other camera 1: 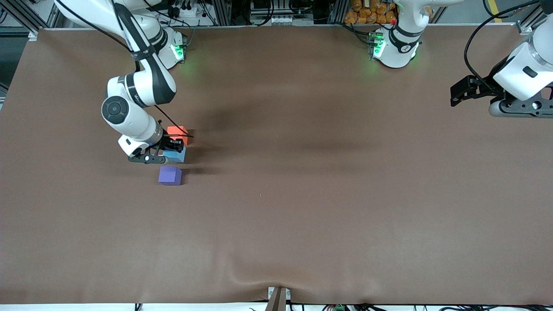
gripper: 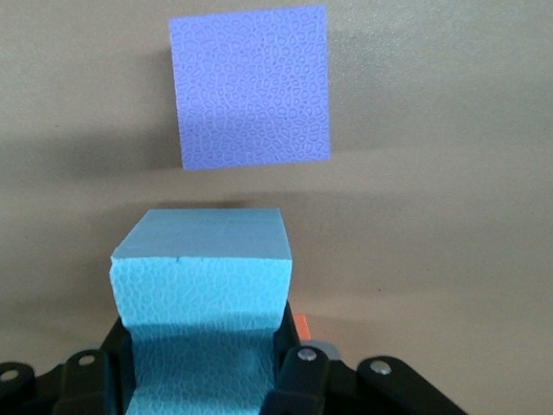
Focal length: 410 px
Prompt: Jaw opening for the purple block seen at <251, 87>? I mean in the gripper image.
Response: 5.6 centimetres.

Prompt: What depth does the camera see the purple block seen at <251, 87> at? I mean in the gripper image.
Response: 14.9 centimetres.

